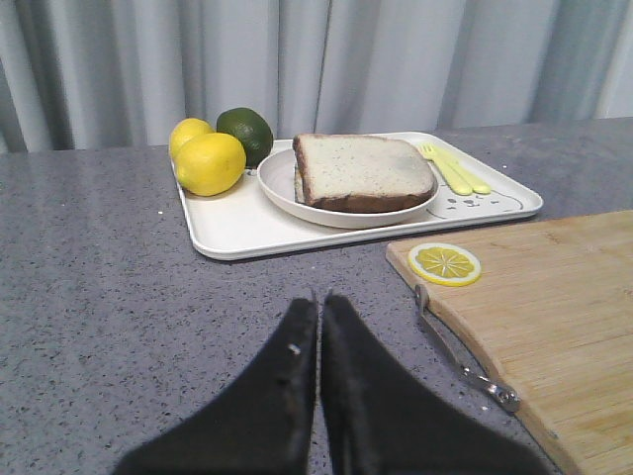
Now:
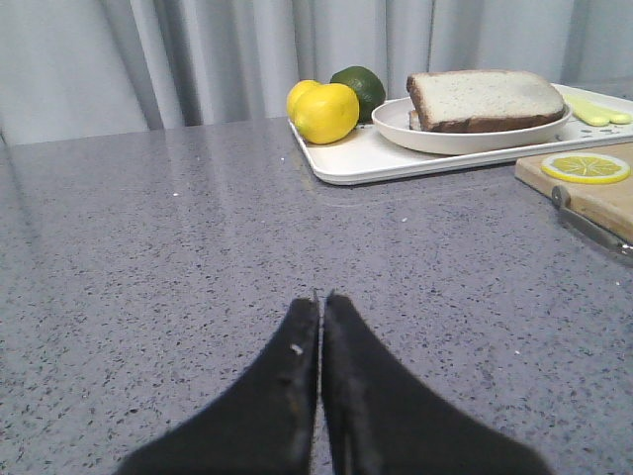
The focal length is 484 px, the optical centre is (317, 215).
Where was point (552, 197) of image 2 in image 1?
[414, 292]
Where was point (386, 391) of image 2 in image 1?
on the gripper
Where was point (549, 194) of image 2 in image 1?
[412, 288]
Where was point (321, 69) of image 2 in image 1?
[210, 94]
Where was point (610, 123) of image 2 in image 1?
[473, 192]
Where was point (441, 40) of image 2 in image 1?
[331, 82]
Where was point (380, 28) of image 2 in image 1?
[272, 65]
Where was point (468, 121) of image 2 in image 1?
[347, 197]
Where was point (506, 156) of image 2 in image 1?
[380, 234]
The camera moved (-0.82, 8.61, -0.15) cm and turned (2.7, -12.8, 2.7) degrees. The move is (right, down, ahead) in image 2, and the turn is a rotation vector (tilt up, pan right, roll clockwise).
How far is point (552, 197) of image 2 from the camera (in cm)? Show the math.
Same point in image 1: (414, 292)
Lens distortion: small
Without the rotation = (414, 292) rotated by (-2.7, 12.8, -2.7) degrees = (540, 315)
Shift in y = 315 - 197 = 118 px
Pixels from centre = 315 - 215 = 100 px
Depth = (focal length * move down - pixels from centre * move ahead) / shift = (484 * 8.61 - 100 * (-0.15)) / 118 = (4167.24 - (-15)) / 118 = 4182.24 / 118 = 35.4 cm
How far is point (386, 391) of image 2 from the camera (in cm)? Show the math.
Same point in image 1: it moves with the camera, so can't triangulate
Depth ~ 7.6 cm
